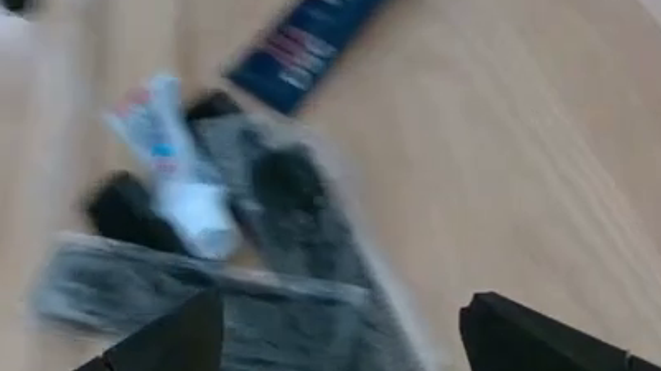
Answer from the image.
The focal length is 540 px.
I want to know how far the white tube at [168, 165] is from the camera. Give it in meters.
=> 0.202 meters
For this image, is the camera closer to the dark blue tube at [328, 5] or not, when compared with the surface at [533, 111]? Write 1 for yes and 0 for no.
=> 0
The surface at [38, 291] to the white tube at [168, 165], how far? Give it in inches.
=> 2.8 inches
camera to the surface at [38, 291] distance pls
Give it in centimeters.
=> 20.0 centimeters
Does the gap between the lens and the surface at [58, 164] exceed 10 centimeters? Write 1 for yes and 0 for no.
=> 1
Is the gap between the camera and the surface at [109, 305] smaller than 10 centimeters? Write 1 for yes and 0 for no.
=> 0
